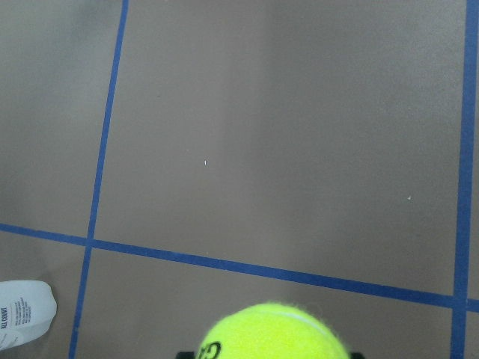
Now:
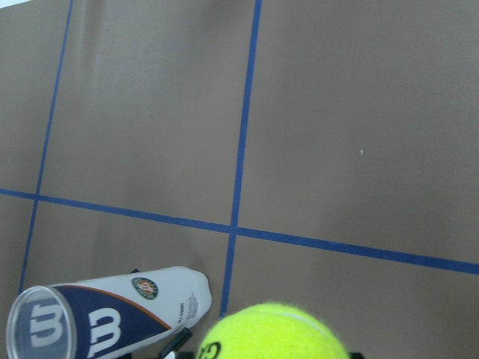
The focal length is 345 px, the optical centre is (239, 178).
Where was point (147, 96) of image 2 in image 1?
[17, 103]
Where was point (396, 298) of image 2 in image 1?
[228, 308]
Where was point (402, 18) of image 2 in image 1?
[244, 34]
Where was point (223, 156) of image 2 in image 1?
[83, 167]
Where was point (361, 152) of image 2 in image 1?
[205, 163]
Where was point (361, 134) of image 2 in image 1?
[206, 146]
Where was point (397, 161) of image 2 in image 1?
[234, 172]
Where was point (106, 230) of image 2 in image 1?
out of view
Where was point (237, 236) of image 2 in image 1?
[93, 249]
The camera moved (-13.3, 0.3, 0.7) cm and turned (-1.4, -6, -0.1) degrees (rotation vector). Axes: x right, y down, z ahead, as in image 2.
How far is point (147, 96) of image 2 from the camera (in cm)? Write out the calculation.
Match in image 1: (17, 103)
Lens distortion: small
With the camera's turn undone = (17, 103) rotated by (1.4, 6, 0.1) degrees = (64, 98)
Shift in x = 64 − 147 = -83 px
Pixels from centre = 64 − 239 = -175 px
Depth = (focal length × move right − pixels from centre × move ahead) / shift = (345 × (-13.3) − (-175) × 0.7) / (-83) = (-4588.5 − (-122.5)) / (-83) = -4466 / (-83) = 53.8 cm
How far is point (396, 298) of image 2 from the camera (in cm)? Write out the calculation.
Match in image 1: (228, 308)
Lens distortion: small
With the camera's turn undone = (228, 308) rotated by (1.4, 6, 0.1) degrees = (264, 299)
Shift in x = 264 − 396 = -132 px
Pixels from centre = 264 − 239 = 25 px
Depth = (focal length × move right − pixels from centre × move ahead) / shift = (345 × (-13.3) − 25 × 0.7) / (-132) = (-4588.5 − 17.5) / (-132) = -4606 / (-132) = 34.9 cm
